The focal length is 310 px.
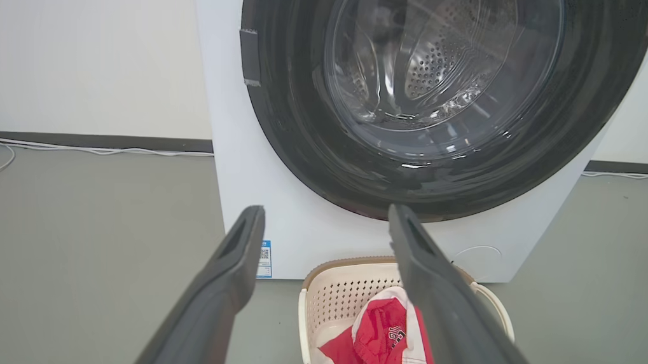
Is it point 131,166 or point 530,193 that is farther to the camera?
point 131,166

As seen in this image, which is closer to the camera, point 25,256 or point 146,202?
point 25,256

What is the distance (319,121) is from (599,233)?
1008 millimetres

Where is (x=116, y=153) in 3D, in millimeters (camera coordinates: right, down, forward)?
(-738, -102, 1109)

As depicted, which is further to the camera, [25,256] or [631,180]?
[631,180]

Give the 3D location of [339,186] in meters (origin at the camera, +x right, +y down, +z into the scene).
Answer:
(0.024, 0.007, 0.476)

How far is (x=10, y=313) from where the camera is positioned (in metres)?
0.584

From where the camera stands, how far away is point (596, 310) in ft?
2.197

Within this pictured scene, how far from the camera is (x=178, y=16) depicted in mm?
939

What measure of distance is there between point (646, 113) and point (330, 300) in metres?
1.327

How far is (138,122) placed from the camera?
1.149 metres

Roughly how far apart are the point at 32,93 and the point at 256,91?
116.2 centimetres

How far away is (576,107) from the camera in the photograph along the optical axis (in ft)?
1.340

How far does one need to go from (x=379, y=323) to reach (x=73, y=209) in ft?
2.855

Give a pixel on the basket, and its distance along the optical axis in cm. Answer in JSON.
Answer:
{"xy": [333, 292], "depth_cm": 57.4}

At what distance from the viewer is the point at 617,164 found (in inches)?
46.35

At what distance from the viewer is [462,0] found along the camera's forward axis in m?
0.393

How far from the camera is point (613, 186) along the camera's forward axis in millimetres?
1166
